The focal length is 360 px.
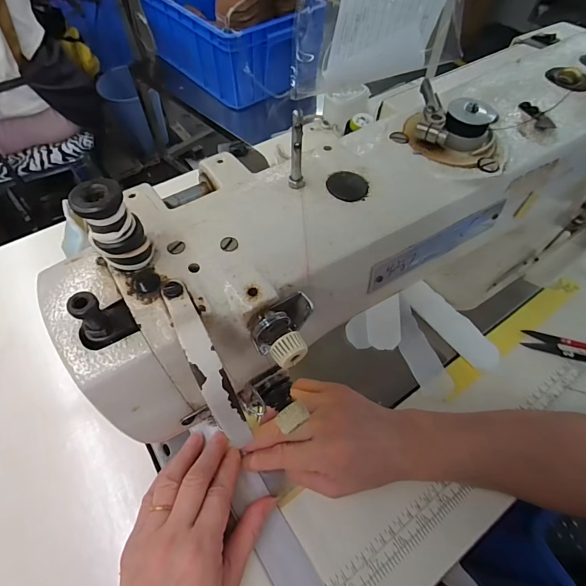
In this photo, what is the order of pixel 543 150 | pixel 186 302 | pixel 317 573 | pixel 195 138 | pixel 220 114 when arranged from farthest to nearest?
pixel 195 138, pixel 220 114, pixel 317 573, pixel 543 150, pixel 186 302

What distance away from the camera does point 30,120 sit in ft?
3.27

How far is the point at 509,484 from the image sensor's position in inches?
11.22

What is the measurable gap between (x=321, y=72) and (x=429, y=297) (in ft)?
1.21

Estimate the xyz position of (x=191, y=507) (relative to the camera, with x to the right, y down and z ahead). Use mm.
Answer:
(-72, 152, 254)

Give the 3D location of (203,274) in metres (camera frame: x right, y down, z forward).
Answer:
(-0.038, -0.008, 0.151)

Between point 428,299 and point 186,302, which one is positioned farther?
point 428,299

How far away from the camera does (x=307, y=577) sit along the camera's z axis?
274mm

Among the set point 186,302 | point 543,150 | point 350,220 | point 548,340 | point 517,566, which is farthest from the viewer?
point 517,566

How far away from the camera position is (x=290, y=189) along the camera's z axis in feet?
0.58

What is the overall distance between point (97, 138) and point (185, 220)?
4.346 ft

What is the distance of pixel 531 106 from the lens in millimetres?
221

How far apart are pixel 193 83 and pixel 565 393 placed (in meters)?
1.34

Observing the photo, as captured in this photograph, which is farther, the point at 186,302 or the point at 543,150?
the point at 543,150

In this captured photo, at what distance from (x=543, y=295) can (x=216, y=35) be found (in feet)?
3.48

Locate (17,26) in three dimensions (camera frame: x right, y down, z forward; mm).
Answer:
(-671, -651, 847)

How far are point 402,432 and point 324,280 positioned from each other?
18.0cm

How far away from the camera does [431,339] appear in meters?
0.39

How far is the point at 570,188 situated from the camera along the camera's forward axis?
12.66 inches

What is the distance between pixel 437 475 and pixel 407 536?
0.186 ft

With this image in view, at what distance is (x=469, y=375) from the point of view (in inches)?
14.32

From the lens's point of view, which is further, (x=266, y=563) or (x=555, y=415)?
(x=555, y=415)

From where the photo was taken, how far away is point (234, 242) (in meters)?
0.16
